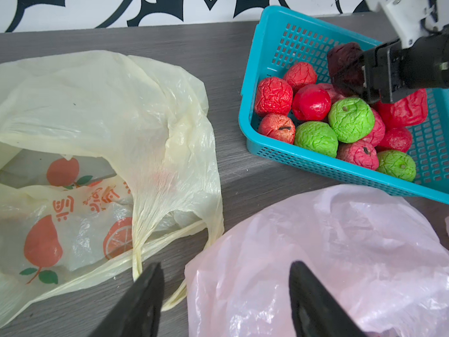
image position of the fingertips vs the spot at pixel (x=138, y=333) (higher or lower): Higher.
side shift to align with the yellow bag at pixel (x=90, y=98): Left by 5.5 in.
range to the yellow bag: 9.3 in.
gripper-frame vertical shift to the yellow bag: Up by 1.2 in.
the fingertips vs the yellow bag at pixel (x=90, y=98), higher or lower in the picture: Lower.
